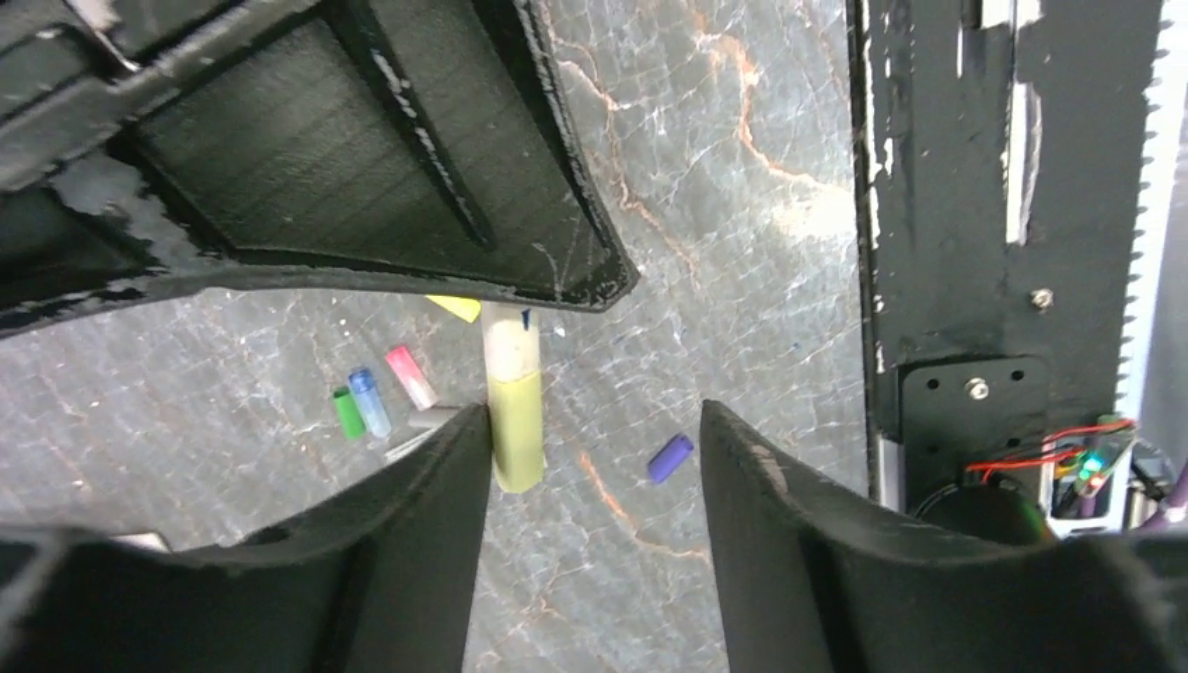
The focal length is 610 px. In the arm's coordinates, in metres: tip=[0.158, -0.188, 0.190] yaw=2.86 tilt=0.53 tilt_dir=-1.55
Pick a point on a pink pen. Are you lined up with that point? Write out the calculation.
Pink pen: pixel (406, 370)
Where the gripper would land: (659, 246)
Offset right in the picture ≈ -0.145 m
Offset up in the picture ≈ -0.076 m
Picture right, in the arm's axes = (cos(yaw), sin(yaw)) = (cos(2.86), sin(2.86)) = (-0.961, 0.278)
Picture up, in the arm's axes = (-sin(yaw), cos(yaw)) = (-0.278, -0.961)
Move = offset right × picture right + offset up × picture up = -0.145 × (-0.961, 0.278) + (-0.076) × (-0.278, -0.961) = (0.160, 0.033) m
Target = tip + move = (0.158, -0.188) + (0.160, 0.033) = (0.318, -0.155) m
Length of the move = √(0.160² + 0.033²) = 0.163 m
Lined up (within 0.02 m)? 0.163 ≥ 0.02, so no
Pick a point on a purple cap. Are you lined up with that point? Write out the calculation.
Purple cap: pixel (666, 461)
Where the gripper would land: (659, 246)
Offset right in the picture ≈ 0.008 m
Offset up in the picture ≈ -0.128 m
Picture right, in the arm's axes = (cos(yaw), sin(yaw)) = (cos(2.86), sin(2.86)) = (-0.961, 0.278)
Picture up, in the arm's axes = (-sin(yaw), cos(yaw)) = (-0.278, -0.961)
Move = offset right × picture right + offset up × picture up = 0.008 × (-0.961, 0.278) + (-0.128) × (-0.278, -0.961) = (0.028, 0.125) m
Target = tip + move = (0.158, -0.188) + (0.028, 0.125) = (0.186, -0.063) m
Length of the move = √(0.028² + 0.125²) = 0.128 m
Lined up (within 0.02 m)? 0.128 ≥ 0.02, so no
